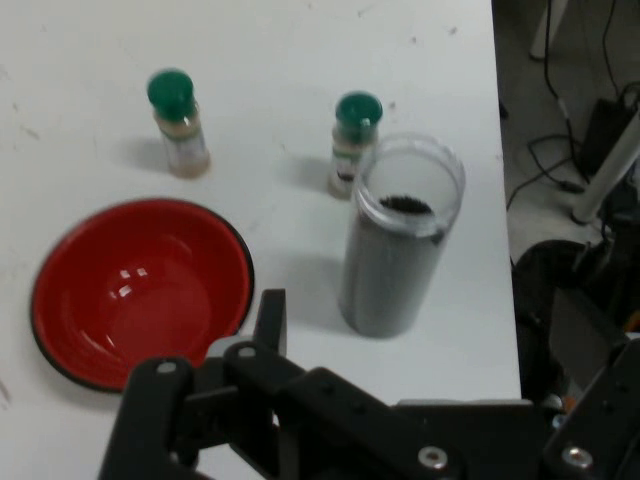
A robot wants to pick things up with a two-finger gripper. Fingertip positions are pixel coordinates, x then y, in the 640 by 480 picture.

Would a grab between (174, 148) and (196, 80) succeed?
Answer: Yes

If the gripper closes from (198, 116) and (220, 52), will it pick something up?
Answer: No

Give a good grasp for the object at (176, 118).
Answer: [[140, 119], [211, 104]]

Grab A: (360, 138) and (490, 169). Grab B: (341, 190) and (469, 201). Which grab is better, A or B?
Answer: B

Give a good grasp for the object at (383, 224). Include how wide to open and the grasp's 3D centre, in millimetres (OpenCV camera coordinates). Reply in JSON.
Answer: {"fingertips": [[337, 190], [474, 220]], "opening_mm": 84, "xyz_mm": [50, -21, 364]}

